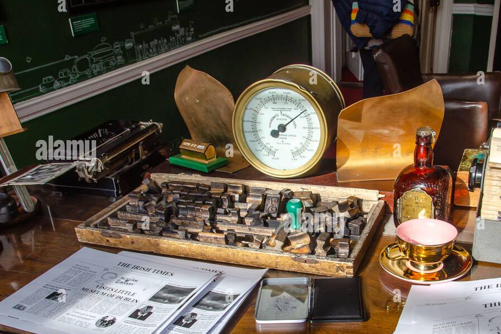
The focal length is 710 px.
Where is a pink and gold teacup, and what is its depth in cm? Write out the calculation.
Pixel: (423, 244)
Edges: (384, 254), (457, 234)
Size in pixels = sqrt((457 - 384)^2 + (254 - 234)^2) = 76 px
Actual size ≈ 11.2 cm
Depth = focal length * actual size / size in pixels = 710 * 11.2 / 76 = 104.6 cm
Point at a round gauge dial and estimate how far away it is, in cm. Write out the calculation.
Pixel: (287, 120)
Edges: (253, 166), (323, 73)
Size in pixels = sqrt((323 - 253)^2 + (166 - 73)^2) = 116 px
Actual size ≈ 21.9 cm
Depth = focal length * actual size / size in pixels = 710 * 21.9 / 116 = 134.0 cm
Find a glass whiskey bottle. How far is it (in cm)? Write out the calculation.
Pixel: (423, 185)
Edges: (420, 218), (427, 127)
Size in pixels = sqrt((427 - 420)^2 + (218 - 127)^2) = 91 px
Actual size ≈ 14.7 cm
Depth = focal length * actual size / size in pixels = 710 * 14.7 / 91 = 114.7 cm
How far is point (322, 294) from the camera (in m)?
1.021
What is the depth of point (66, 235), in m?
1.237
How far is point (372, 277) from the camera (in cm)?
107.7
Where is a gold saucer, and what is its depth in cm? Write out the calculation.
Pixel: (440, 276)
Edges: (385, 271), (472, 265)
Size in pixels = sqrt((472 - 385)^2 + (271 - 265)^2) = 87 px
Actual size ≈ 13.2 cm
Depth = focal length * actual size / size in pixels = 710 * 13.2 / 87 = 107.7 cm
